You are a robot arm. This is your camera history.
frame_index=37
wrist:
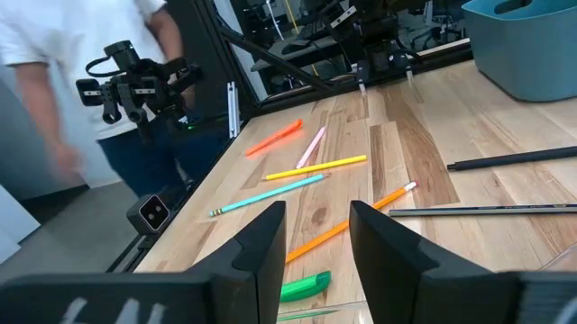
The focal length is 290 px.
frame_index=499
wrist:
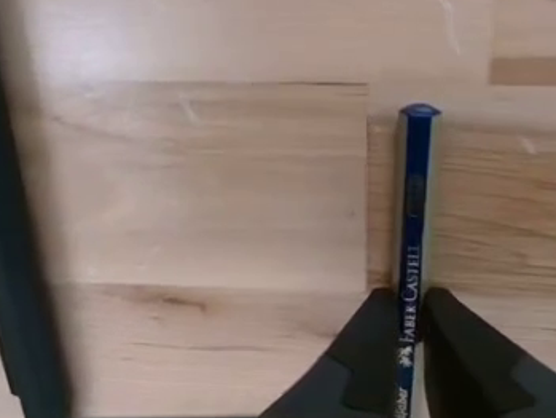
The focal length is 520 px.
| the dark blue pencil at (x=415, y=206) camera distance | 98 mm |
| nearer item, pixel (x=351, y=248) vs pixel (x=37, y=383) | Pixel (x=351, y=248) |
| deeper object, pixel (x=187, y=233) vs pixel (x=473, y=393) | Pixel (x=187, y=233) |
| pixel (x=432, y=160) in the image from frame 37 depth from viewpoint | 372 mm |
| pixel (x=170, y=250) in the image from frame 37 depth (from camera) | 397 mm |
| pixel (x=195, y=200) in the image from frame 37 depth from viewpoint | 498 mm |
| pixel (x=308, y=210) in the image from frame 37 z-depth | 373 mm |
